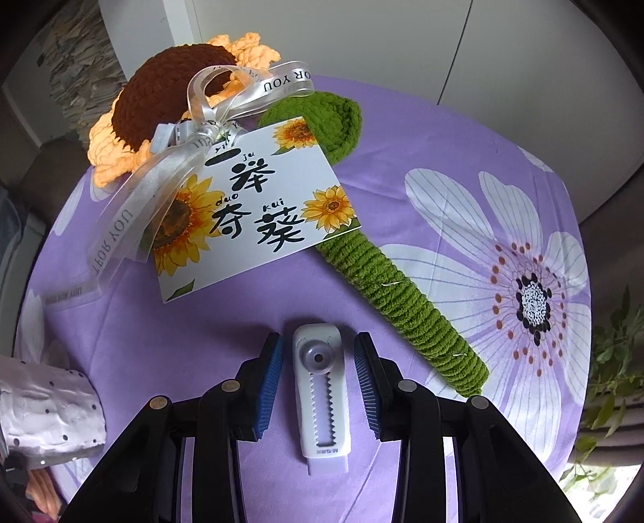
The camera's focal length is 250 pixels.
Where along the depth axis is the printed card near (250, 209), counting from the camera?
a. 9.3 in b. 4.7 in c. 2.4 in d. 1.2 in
b
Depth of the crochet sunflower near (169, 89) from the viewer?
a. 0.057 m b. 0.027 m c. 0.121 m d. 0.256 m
c
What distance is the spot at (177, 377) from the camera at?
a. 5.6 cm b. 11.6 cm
b
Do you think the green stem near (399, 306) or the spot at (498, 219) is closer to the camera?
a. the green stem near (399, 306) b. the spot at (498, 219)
a
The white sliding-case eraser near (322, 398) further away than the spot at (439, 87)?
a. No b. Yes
a
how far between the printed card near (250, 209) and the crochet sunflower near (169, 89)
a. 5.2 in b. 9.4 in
a
